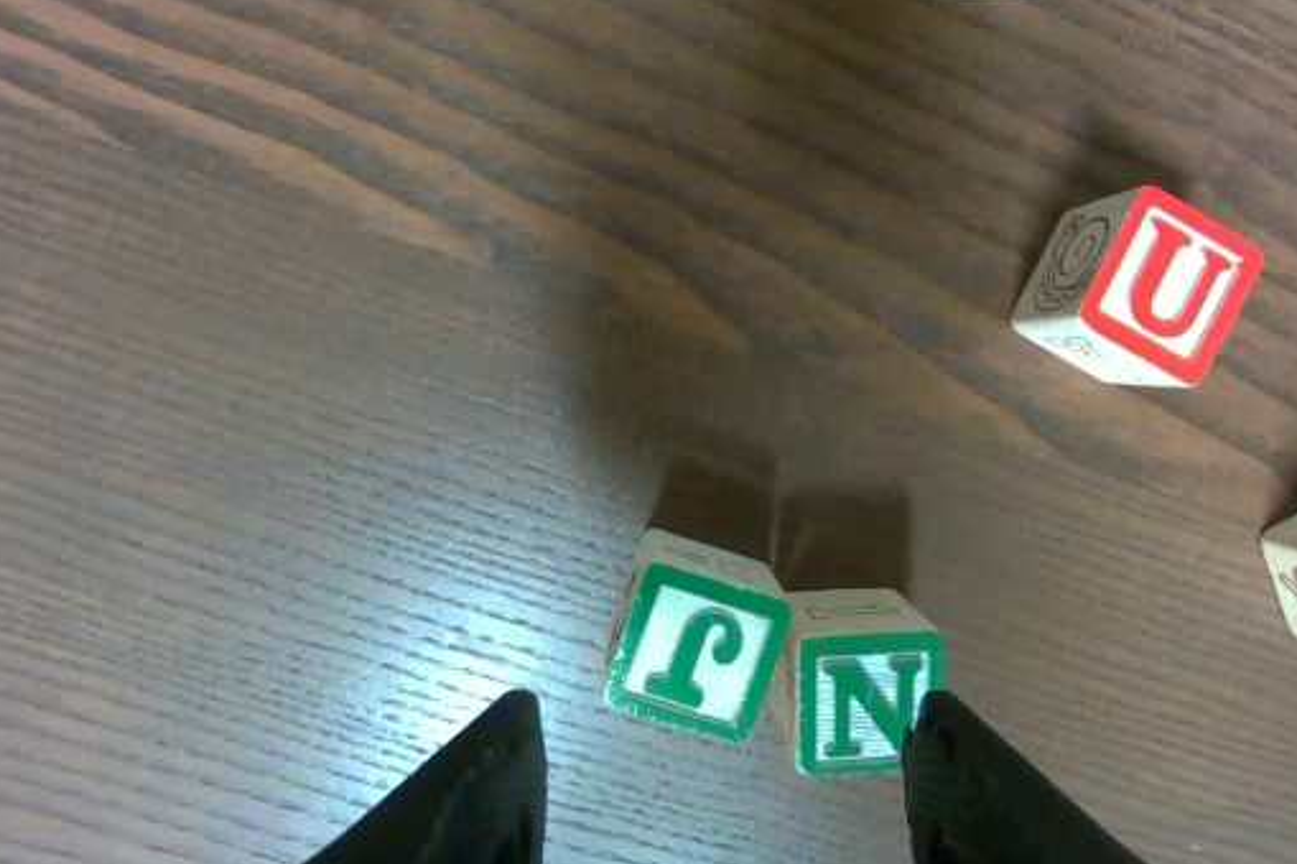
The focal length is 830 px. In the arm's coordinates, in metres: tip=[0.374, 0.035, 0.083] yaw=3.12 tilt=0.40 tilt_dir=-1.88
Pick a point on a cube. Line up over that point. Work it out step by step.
Cube: pixel (704, 615)
Going straight down, the gripper lands at: (673, 602)
Error right in the picture ~ 0.006 m
Error up in the picture ~ -0.003 m
Picture right, in the arm's axes = (cos(yaw), sin(yaw)) = (cos(3.12), sin(3.12)) = (-1.000, 0.022)
Picture up, in the arm's axes = (-sin(yaw), cos(yaw)) = (-0.022, -1.000)
Move = error right * picture right + error up * picture up = 0.006 * (-1.000, 0.022) + (-0.003) * (-0.022, -1.000) = (-0.006, 0.003) m
New position = tip + move = (0.374, 0.035) + (-0.006, 0.003) = (0.368, 0.038) m
Distance to move = sqrt((-0.006)**2 + 0.003**2) = 0.007 m
Lined up already (within 0.02 m)? 0.007 < 0.02, so yes
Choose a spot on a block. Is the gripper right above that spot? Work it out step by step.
Block: pixel (1147, 276)
Going straight down, the gripper lands at: (673, 602)
Error right in the picture ~ 0.092 m
Error up in the picture ~ 0.063 m
Picture right, in the arm's axes = (cos(yaw), sin(yaw)) = (cos(3.12), sin(3.12)) = (-1.000, 0.022)
Picture up, in the arm's axes = (-sin(yaw), cos(yaw)) = (-0.022, -1.000)
Move = error right * picture right + error up * picture up = 0.092 * (-1.000, 0.022) + 0.063 * (-0.022, -1.000) = (-0.093, -0.061) m
New position = tip + move = (0.374, 0.035) + (-0.093, -0.061) = (0.281, -0.026) m
Distance to move = sqrt((-0.093)**2 + (-0.061)**2) = 0.111 m
Lined up (within 0.02 m)? 0.111 >= 0.02, so no
